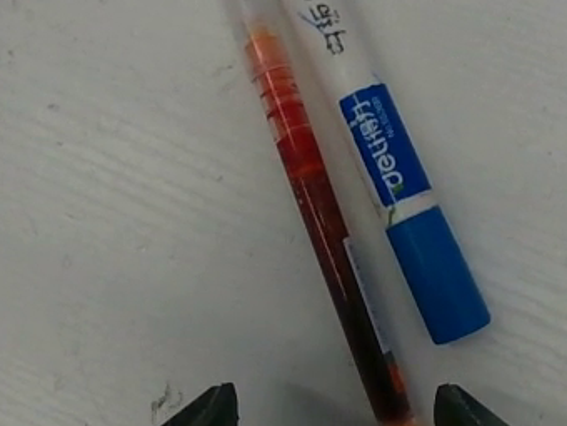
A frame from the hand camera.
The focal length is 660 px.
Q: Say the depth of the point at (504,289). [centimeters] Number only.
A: 16.2
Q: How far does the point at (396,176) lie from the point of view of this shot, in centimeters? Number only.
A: 15.4
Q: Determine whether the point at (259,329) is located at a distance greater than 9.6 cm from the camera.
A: yes
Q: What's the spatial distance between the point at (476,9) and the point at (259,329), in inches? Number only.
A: 3.9
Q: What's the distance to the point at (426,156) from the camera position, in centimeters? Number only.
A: 16.7
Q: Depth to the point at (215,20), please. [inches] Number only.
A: 7.0
